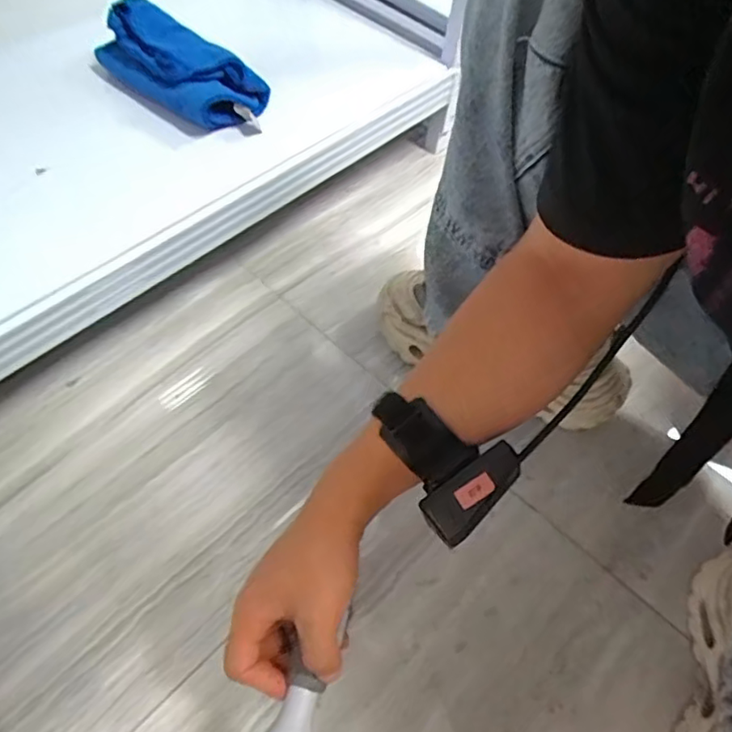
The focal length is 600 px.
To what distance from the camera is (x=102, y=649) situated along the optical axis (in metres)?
0.51

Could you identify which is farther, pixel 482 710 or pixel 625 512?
pixel 625 512

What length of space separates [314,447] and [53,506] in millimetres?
252

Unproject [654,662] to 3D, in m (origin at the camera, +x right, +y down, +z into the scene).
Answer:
(0.253, 0.259, 0.527)

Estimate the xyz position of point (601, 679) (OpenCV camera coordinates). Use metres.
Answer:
(0.202, 0.269, 0.516)

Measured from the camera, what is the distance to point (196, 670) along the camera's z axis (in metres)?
0.50

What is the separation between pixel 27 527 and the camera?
552 millimetres

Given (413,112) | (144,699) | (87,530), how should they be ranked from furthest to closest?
(413,112), (87,530), (144,699)

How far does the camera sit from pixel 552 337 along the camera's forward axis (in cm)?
35.9

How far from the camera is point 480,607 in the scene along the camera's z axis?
1.793 feet

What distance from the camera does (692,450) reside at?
0.46 m

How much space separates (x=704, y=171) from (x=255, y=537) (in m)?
0.47

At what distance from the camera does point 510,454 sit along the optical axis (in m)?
0.38

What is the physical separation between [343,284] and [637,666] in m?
0.50

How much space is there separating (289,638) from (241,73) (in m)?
0.58

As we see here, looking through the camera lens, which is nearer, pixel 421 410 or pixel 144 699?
pixel 421 410

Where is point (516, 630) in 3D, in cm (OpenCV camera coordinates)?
(13.4, 23.6, 53.7)

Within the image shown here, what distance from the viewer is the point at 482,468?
1.237ft

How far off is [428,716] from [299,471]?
0.24 m

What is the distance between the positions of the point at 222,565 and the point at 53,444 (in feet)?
0.71

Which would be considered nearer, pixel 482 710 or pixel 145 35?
pixel 482 710

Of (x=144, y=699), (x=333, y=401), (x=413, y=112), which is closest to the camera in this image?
(x=144, y=699)

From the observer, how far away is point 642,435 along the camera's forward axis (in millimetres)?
657
